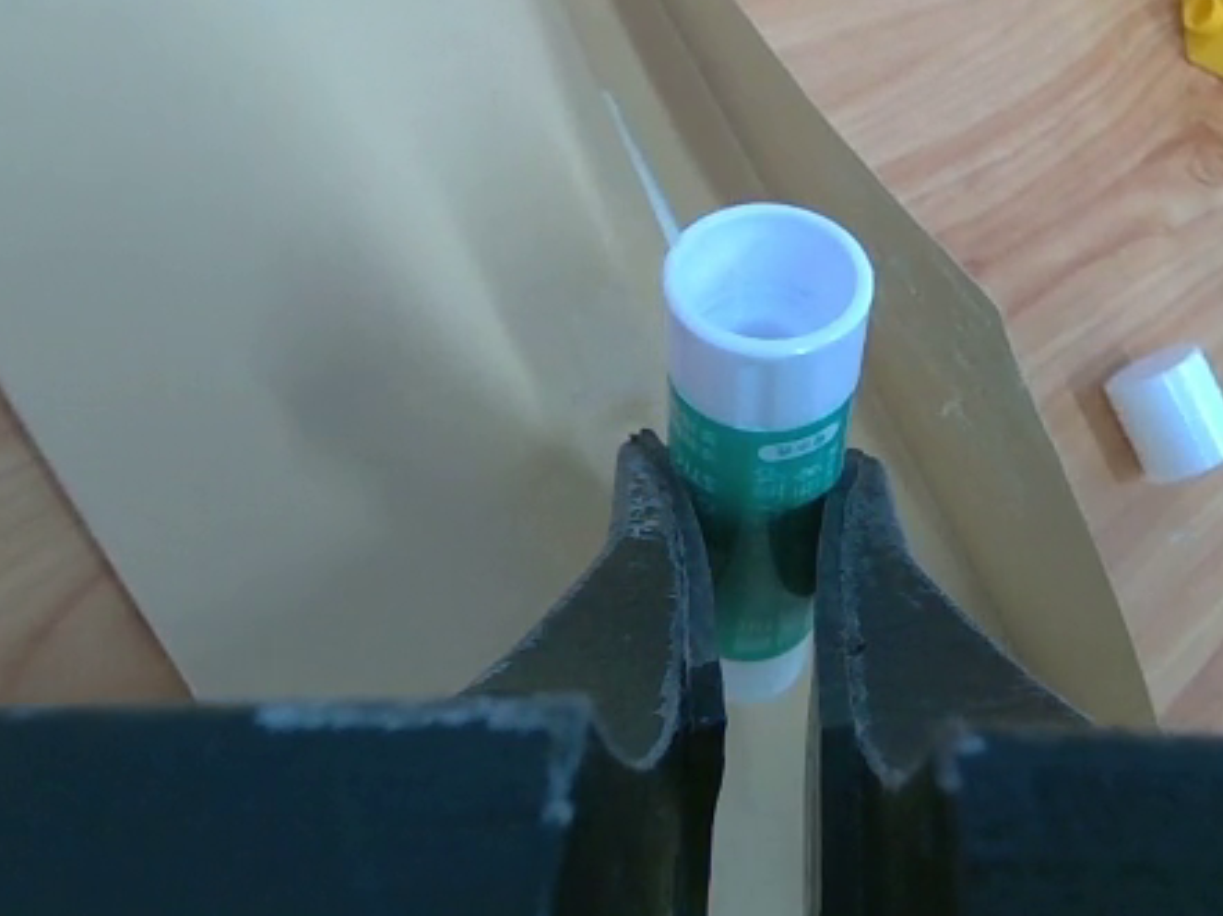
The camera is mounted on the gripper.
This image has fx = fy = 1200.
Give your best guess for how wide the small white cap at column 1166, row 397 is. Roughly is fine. 2 cm.
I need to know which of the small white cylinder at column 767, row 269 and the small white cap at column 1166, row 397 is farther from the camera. The small white cap.
